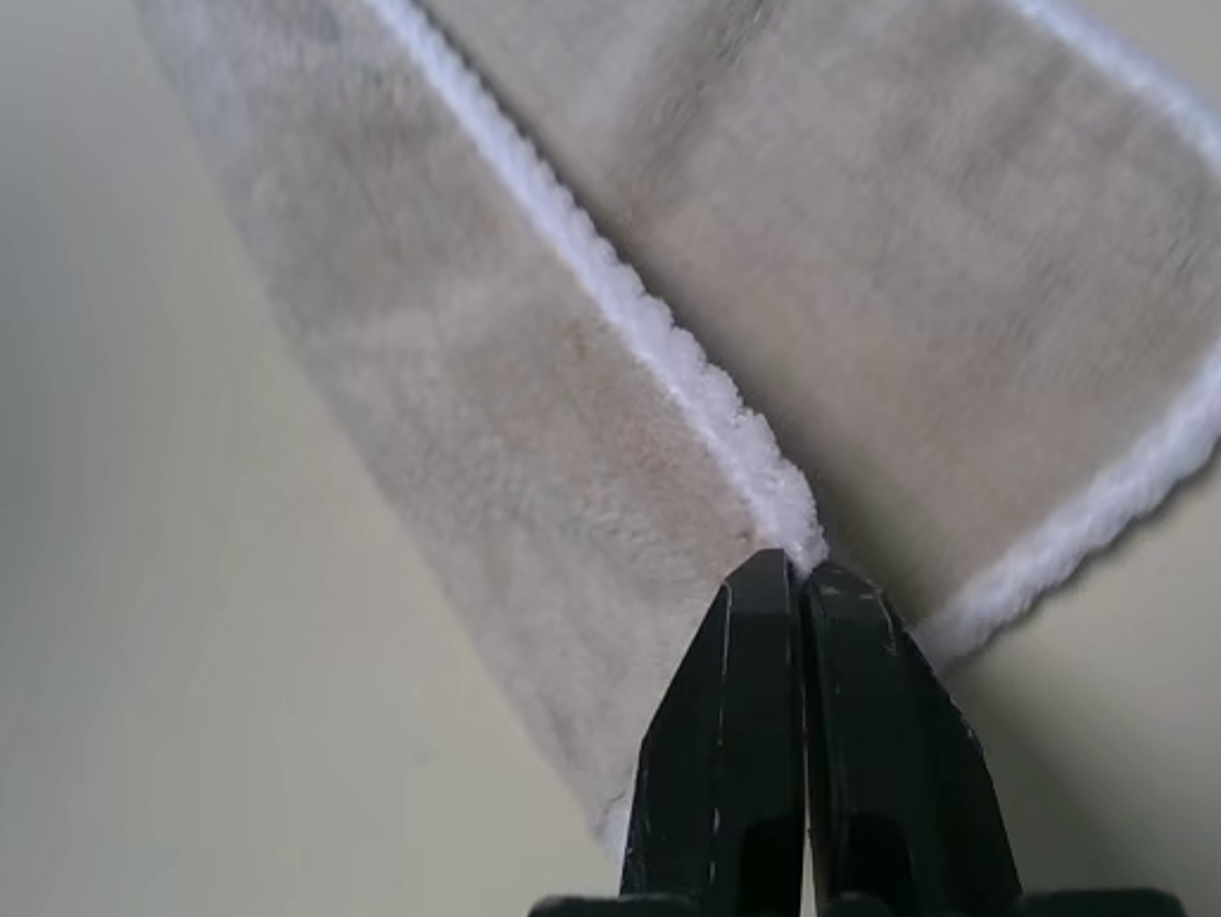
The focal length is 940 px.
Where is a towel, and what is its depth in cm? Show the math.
Position in the image: (466, 231)
Edge pixels: (324, 391), (1109, 34)
Apparent span = √((1109 - 324)² + (391 - 34)²) = 862 px
Actual span ≈ 18.4 cm
Distance = focal length × actual span / apparent span = 940 × 18.4 / 862 = 20.1 cm
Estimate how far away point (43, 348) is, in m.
0.238
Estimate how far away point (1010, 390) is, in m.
0.178
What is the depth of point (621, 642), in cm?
16.1
